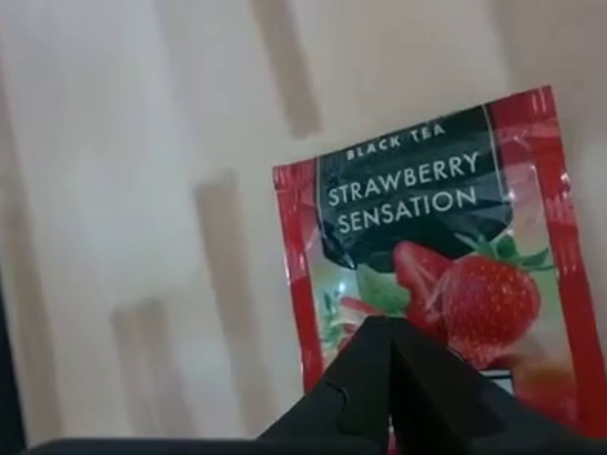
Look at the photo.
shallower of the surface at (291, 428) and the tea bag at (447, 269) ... surface at (291, 428)
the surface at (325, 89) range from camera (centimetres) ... 10
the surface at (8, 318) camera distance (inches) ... 6
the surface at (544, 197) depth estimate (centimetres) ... 8
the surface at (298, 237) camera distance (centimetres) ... 10
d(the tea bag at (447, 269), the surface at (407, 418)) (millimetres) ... 26
